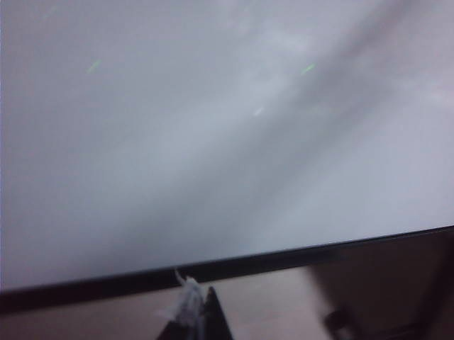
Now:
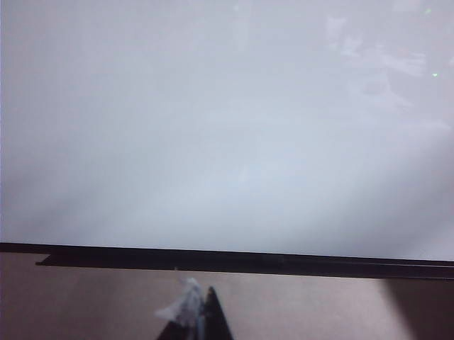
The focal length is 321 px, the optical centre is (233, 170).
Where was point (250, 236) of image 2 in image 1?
[144, 259]
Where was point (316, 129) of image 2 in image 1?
[189, 156]
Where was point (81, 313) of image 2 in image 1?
out of view
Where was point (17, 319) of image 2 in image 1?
out of view
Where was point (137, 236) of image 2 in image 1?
[20, 279]
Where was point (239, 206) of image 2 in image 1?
[127, 234]
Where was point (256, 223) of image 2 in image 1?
[148, 246]
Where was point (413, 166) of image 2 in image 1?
[283, 177]
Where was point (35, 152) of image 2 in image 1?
out of view
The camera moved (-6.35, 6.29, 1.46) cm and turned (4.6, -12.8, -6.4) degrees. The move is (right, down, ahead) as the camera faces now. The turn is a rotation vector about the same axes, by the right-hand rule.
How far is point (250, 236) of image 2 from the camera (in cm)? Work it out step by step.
Match in image 1: (144, 259)
Lens distortion: small
Without the rotation = (144, 259) rotated by (-4.6, 12.8, 6.4) degrees = (206, 277)
Parallax in x = 206 - 250 = -44 px
Pixels from centre = 206 - 233 = -27 px
Depth = (focal length * move right - pixels from centre * move ahead) / parallax = (321 * (-6.35) - (-27) * 1.46) / (-44) = (-2038.35 - (-39.42)) / (-44) = -1998.93 / (-44) = 45.4 cm
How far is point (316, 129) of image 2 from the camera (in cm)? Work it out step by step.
Match in image 1: (189, 156)
Lens distortion: small
Without the rotation = (189, 156) rotated by (-4.6, 12.8, 6.4) degrees = (261, 181)
Parallax in x = 261 - 316 = -55 px
Pixels from centre = 261 - 233 = 28 px
Depth = (focal length * move right - pixels from centre * move ahead) / parallax = (321 * (-6.35) - 28 * 1.46) / (-55) = (-2038.35 - 40.88) / (-55) = -2079.23 / (-55) = 37.8 cm
